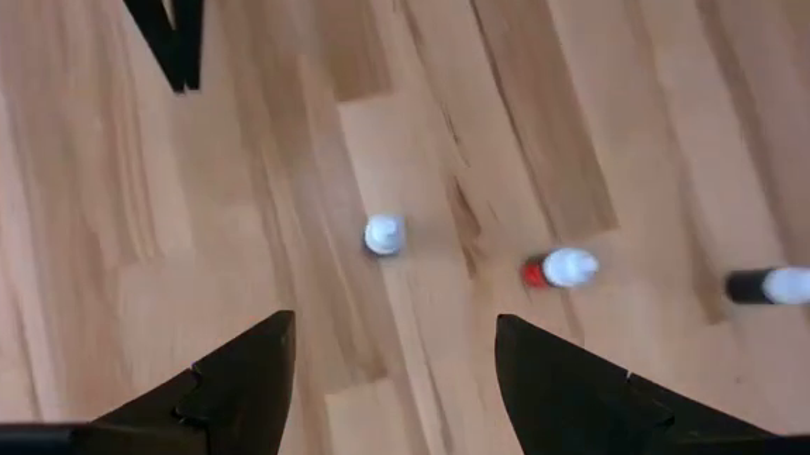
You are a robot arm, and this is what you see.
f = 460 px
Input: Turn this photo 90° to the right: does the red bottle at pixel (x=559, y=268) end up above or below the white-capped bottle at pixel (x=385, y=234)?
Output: Below
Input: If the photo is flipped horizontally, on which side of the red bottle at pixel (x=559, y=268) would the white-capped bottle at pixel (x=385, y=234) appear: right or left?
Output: Right
